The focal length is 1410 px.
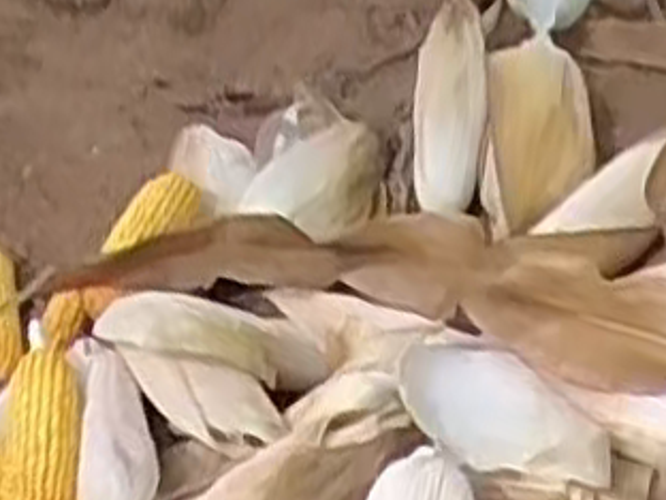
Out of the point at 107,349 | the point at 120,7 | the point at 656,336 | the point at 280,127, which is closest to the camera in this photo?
the point at 656,336

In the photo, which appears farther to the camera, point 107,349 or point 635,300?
point 107,349

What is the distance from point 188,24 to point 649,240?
66.1 cm

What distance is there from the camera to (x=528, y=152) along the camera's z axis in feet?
3.841

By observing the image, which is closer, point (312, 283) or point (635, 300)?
point (635, 300)

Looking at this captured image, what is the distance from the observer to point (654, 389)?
95.0 centimetres

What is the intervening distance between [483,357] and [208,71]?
24.50 inches

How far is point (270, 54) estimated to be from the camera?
4.937 ft

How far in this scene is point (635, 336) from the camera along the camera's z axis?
948mm

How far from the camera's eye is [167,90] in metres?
1.515

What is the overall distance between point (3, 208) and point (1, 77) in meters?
0.246

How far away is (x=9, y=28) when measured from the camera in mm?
1634

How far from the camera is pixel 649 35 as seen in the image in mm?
1400

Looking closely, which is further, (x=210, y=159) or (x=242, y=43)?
(x=242, y=43)

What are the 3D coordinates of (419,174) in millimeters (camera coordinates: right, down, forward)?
(78, -68, 1274)

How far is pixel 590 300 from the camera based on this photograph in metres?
0.970

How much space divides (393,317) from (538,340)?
142 mm

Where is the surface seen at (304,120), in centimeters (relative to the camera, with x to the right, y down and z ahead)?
(-2.6, -12.0, 133.1)

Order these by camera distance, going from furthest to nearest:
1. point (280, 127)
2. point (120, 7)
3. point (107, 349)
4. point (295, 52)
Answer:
point (120, 7) > point (295, 52) > point (280, 127) > point (107, 349)

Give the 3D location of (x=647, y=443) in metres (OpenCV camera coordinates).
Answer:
(0.220, 0.135, 0.966)

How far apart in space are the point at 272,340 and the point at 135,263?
0.213 m

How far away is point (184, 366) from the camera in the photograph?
3.575 ft

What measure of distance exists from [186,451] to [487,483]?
0.264 metres
